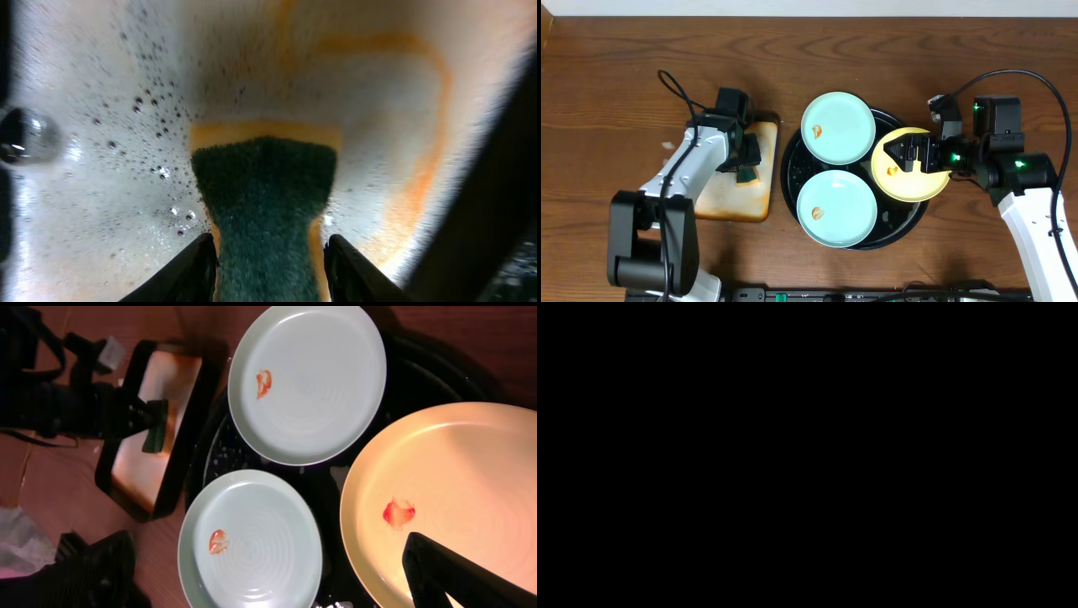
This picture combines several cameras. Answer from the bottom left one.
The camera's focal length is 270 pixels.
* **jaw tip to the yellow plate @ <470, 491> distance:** 0.203 meters.
